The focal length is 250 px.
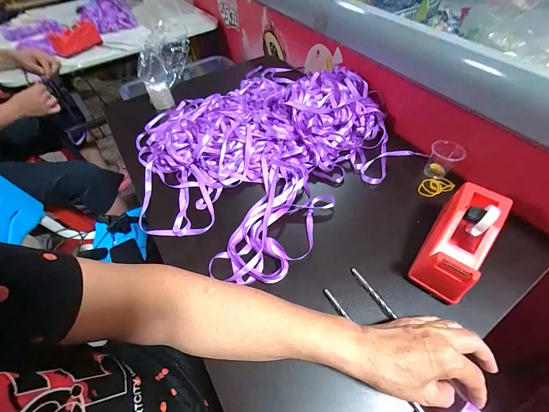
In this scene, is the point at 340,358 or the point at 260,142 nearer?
the point at 340,358

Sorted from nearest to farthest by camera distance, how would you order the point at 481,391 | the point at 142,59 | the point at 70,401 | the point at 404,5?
the point at 70,401 < the point at 481,391 < the point at 142,59 < the point at 404,5

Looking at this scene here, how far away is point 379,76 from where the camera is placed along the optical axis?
49.5cm

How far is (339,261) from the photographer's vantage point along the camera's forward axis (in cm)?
57.5

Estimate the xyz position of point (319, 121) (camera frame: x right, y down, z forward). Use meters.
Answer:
(0.085, -0.161, 0.472)

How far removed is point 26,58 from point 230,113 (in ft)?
2.823

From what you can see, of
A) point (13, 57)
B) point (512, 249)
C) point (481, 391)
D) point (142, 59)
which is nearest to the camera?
point (481, 391)

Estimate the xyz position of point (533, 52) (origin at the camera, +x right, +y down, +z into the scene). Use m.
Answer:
(0.587, -0.349, 0.565)

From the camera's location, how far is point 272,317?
0.260 m

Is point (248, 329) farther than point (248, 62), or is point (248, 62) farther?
point (248, 62)

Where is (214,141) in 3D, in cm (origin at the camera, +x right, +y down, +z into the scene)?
(-11.5, -12.2, 47.3)

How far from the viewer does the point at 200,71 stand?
3.824ft

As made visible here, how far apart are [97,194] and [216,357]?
39.96 inches

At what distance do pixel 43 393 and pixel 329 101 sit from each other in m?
0.547

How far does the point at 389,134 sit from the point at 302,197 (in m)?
0.260

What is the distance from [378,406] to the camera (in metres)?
0.259

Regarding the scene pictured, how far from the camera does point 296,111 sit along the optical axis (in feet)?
1.603

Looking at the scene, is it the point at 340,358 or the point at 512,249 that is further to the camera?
the point at 512,249

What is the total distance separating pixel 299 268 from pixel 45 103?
1.023 metres

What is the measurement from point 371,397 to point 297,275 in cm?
35.5

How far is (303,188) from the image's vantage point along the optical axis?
1.452ft

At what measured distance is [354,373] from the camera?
0.245 meters

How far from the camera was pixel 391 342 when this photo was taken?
0.251 metres
